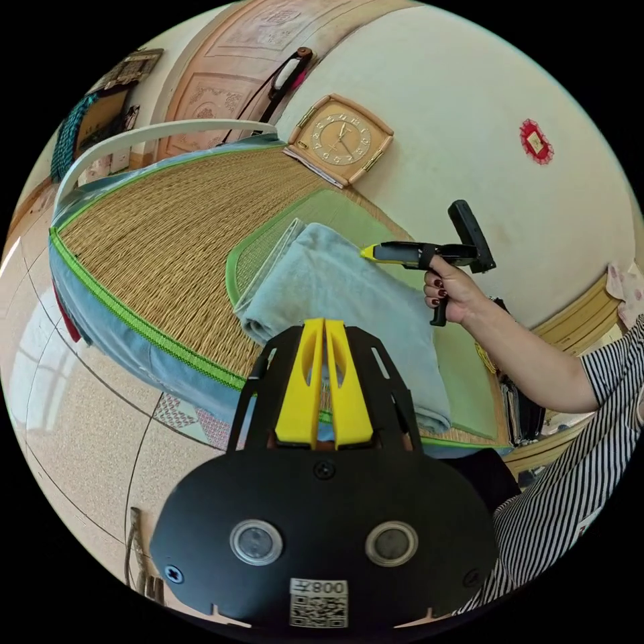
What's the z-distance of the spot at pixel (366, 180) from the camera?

~87.0 cm.

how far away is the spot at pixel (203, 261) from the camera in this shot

~24.9 cm.

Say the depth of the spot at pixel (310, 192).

~59.1 cm.

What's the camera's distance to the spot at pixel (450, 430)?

~41.3 cm.

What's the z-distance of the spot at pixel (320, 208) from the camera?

~56.9 cm.

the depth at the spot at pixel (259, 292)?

~21.2 cm.

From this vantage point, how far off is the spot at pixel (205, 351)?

~20.1 cm.

